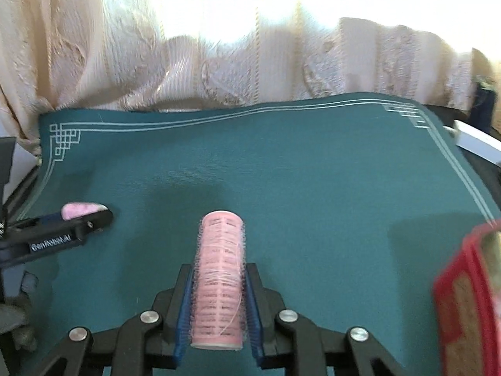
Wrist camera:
Q1. is the pink hair roller at (218, 311) thinner than 4 centimeters across
A1. Yes.

Q2. So how far away from us is the pink hair roller at (218, 311) in this picture? Roughly is fine.
A2. Approximately 9 centimeters.

